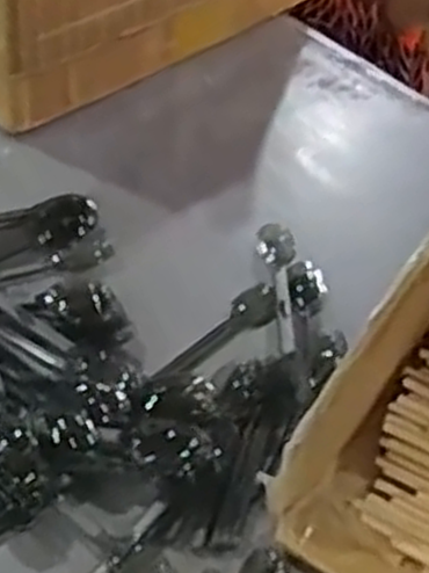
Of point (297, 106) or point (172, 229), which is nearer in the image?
point (172, 229)

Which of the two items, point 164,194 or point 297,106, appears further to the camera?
point 297,106

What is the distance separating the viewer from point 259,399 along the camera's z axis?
23.02 inches

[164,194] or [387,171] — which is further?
[387,171]

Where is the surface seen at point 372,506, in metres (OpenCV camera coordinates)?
(0.090, 0.125, 0.558)

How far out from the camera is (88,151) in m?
0.756

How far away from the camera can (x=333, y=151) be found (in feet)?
2.694

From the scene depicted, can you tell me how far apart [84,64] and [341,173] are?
24.8 centimetres

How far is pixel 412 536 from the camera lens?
1.795 feet

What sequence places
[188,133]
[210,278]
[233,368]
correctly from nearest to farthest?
[233,368], [210,278], [188,133]

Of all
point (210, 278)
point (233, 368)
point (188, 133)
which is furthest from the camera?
point (188, 133)

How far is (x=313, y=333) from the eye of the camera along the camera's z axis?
62.7 centimetres

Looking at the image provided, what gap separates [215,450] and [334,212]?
313 mm

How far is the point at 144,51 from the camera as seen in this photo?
79.3 centimetres

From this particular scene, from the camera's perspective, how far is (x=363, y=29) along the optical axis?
5.211 ft

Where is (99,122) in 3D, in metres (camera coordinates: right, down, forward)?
(-0.102, -0.145, 0.785)

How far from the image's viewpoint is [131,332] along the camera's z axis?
0.626m

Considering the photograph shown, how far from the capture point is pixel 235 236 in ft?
2.310

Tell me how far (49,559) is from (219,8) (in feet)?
1.698

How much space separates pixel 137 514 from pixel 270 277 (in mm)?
207

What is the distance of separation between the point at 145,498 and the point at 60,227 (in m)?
0.213

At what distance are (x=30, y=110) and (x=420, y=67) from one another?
3.434ft

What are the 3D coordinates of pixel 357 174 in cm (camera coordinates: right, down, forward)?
(12.6, -10.0, 80.9)
